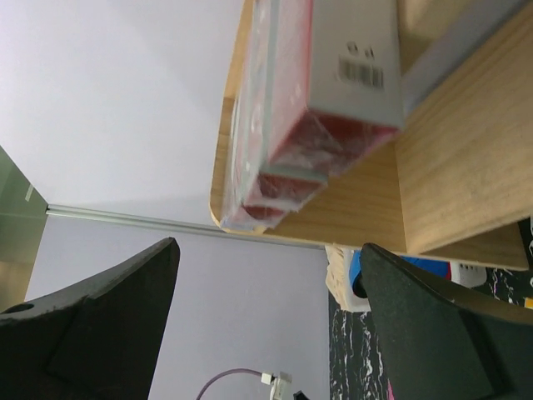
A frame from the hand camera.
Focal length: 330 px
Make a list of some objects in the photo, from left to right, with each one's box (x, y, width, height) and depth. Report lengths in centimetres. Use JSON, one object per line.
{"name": "wooden shelf", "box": [210, 0, 323, 269], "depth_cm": 36.9}
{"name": "white cable connector", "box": [261, 372, 13, 14], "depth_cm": 60.1}
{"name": "red and white box", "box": [267, 0, 138, 175], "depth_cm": 12.2}

